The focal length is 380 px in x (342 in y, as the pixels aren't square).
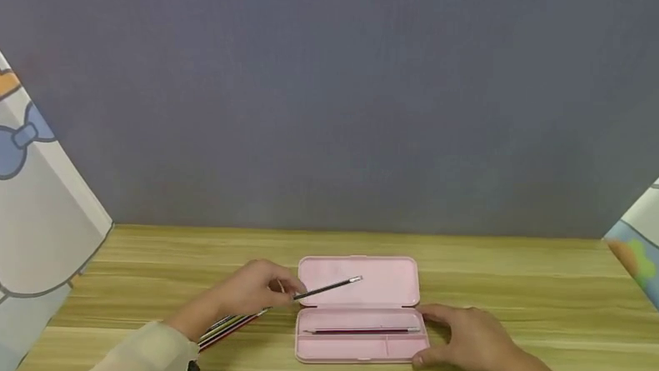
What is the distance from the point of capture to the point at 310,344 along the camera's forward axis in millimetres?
565

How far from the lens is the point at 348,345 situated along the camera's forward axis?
565mm

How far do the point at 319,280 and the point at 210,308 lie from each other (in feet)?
0.650

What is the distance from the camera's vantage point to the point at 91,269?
26.05 inches

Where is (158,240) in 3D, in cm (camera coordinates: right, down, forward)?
(-32.7, 11.6, 71.7)

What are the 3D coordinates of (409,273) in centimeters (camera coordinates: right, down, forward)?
(13.5, 16.4, 63.1)

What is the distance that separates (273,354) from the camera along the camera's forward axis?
554 mm

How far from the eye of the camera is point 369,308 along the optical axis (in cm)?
60.3

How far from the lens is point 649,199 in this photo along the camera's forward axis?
0.663 metres

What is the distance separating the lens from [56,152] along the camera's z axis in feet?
1.947

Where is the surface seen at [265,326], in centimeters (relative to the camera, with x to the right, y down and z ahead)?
(-10.1, 24.5, 58.9)

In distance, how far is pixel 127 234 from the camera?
2.412 feet

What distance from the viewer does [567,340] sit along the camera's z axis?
22.72 inches
